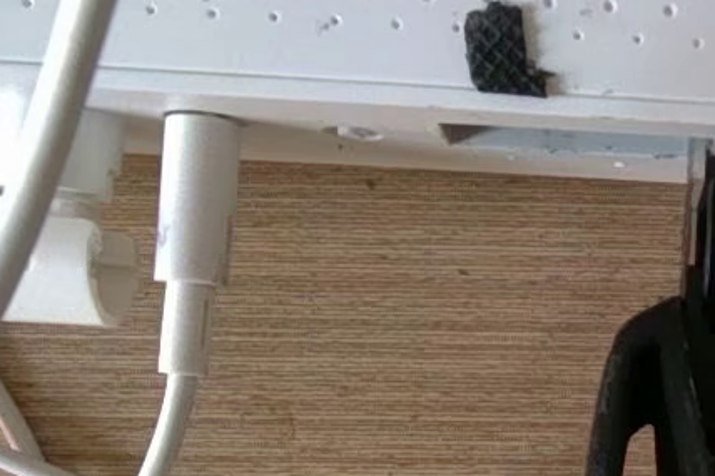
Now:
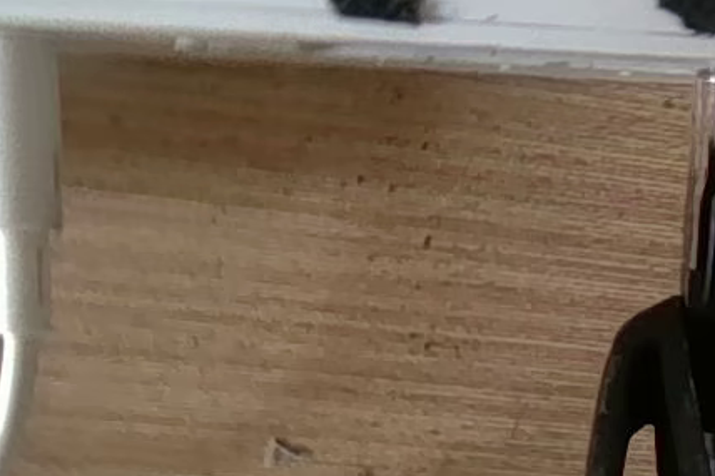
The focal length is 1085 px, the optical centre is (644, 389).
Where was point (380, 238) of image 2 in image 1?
hidden
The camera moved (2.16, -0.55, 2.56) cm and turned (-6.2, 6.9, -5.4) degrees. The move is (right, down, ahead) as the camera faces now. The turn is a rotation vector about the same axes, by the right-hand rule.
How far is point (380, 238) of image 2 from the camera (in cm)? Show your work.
Match in image 1: hidden, so can't triangulate
Depth by eye: about 14.1 cm
